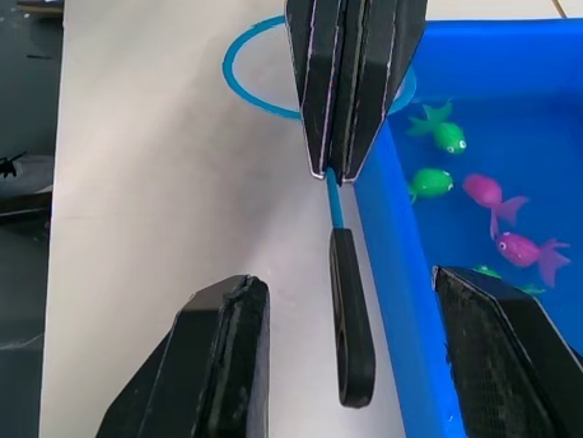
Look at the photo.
Camera distance of the surface at <8, 192> (cm)? Number only. -> 98.4
Camera distance of the surface at <126, 287> (cm)? Number only. -> 26.6
Camera distance of the surface at <451, 346> (cm)? Number only. -> 9.1
Camera distance of the surface at <124, 231> (cm)? Number only. -> 28.1
Camera distance of the surface at <273, 260> (cm)? Number only. -> 27.5
Camera distance of the surface at <205, 85> (cm)? Number only. -> 33.0
What's the camera depth reading for the surface at <491, 425> (cm)? Number only. -> 7.0
Between the surface at <205, 85> and the surface at <8, 192>, how far is it (cm)? Number only. -> 81.7
